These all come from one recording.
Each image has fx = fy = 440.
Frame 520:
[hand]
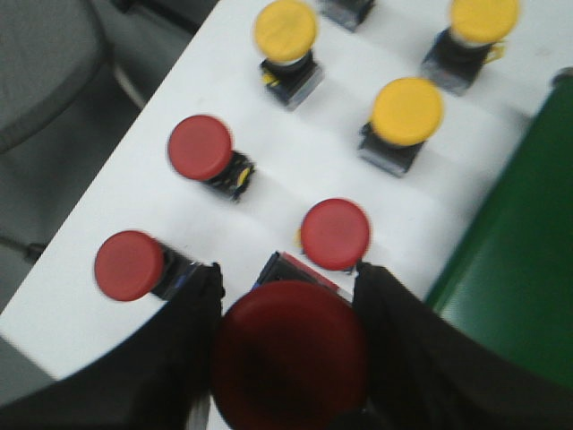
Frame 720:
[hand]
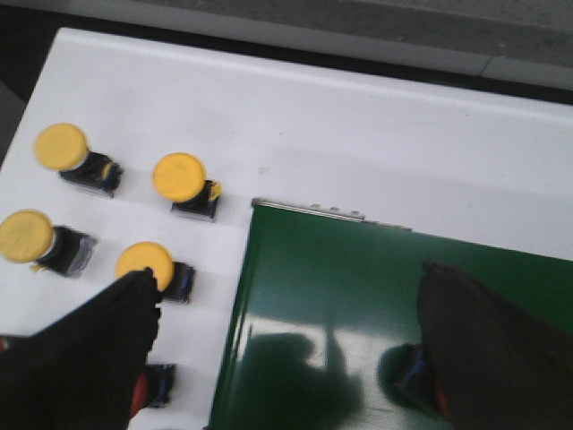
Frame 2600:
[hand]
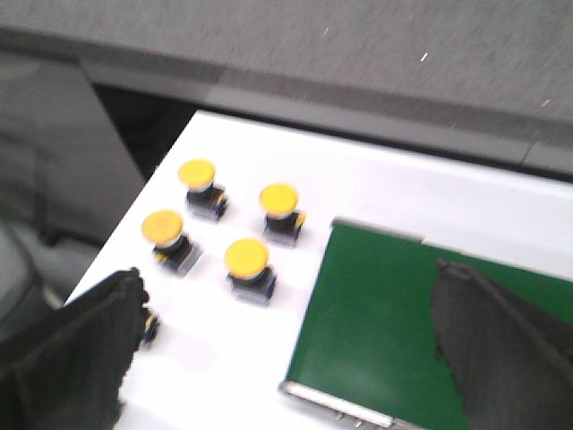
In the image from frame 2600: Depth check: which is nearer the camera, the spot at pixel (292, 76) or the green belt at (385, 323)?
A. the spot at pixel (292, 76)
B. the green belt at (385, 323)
B

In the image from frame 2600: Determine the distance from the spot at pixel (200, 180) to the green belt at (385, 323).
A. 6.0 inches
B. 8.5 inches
B

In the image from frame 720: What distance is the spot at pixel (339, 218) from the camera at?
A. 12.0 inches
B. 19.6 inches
A

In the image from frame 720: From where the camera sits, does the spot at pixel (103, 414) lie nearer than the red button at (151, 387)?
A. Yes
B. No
A

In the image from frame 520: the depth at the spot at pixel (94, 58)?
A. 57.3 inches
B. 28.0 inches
B

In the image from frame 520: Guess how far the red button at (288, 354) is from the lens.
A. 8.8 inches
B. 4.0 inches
B

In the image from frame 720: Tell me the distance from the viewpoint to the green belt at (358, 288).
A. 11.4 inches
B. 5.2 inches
A

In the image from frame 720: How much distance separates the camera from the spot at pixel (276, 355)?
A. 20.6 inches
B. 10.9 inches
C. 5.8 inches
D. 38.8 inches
B

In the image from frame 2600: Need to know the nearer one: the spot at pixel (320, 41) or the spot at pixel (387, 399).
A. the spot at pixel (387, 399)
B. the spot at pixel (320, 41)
A

